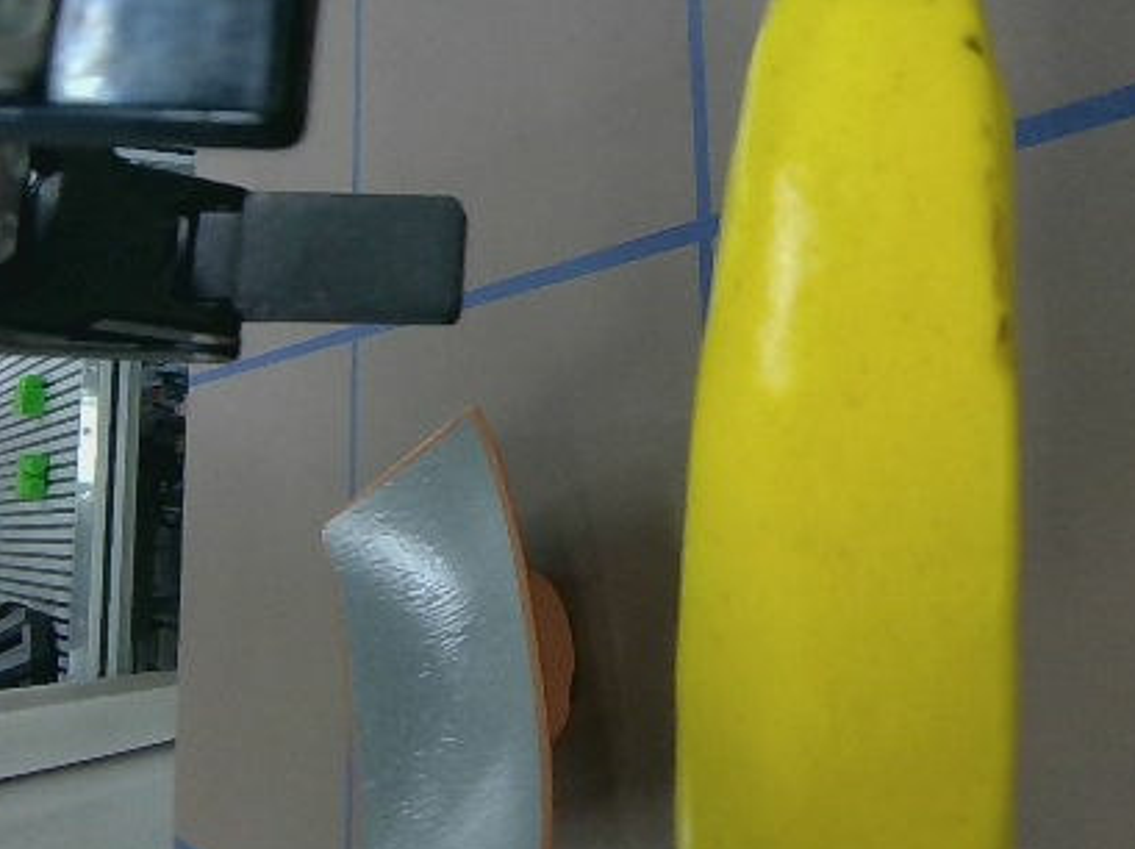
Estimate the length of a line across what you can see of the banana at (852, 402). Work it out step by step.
Real size ≈ 3.1 cm
Edges: (696, 400), (1015, 406)
Size in the image = √((1015 − 696)² + (406 − 400)²) = 319 px
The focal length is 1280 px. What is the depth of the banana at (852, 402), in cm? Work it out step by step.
Distance from the camera = focal length × real size ÷ size in the image = 1280 × 3.1 ÷ 319 = 12.4 cm
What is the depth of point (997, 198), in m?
0.125
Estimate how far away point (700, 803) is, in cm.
11.8
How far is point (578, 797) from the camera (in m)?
0.607
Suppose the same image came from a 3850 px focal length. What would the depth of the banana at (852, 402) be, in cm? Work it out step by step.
Distance from the camera = focal length × real size ÷ size in the image = 3850 × 3.1 ÷ 319 = 37.4 cm
